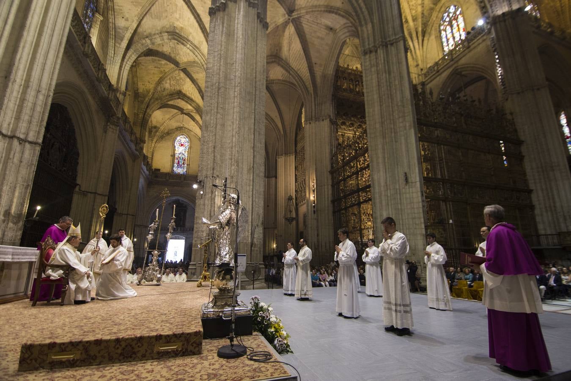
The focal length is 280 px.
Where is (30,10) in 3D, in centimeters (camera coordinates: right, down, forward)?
(-578, -407, 634)

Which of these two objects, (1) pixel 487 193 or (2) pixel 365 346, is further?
(1) pixel 487 193

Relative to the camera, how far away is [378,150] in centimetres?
1180

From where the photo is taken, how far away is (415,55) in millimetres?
21828

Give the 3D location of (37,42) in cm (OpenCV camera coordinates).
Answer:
(-579, -347, 654)

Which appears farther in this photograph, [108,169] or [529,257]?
[108,169]

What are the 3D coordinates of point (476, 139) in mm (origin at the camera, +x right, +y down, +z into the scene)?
(9595, -2576, 14016)

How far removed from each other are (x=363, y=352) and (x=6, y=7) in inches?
366

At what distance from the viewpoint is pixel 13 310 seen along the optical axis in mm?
3787

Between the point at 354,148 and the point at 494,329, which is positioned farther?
the point at 354,148

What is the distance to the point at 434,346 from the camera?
3375 mm

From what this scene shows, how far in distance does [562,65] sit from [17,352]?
28.5 m

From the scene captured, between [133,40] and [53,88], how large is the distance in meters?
12.7

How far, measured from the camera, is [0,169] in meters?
5.74

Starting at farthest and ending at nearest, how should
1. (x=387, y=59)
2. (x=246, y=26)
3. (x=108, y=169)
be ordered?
(x=108, y=169), (x=387, y=59), (x=246, y=26)

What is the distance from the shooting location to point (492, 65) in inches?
690

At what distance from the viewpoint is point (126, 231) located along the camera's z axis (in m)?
20.0

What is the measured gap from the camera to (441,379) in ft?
8.17

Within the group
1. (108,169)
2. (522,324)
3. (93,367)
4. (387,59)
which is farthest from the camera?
(108,169)

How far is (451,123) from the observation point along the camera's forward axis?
44.1ft

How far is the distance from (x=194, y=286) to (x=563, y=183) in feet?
55.1

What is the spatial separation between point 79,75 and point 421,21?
22913mm

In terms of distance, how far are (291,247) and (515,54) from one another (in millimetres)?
15591
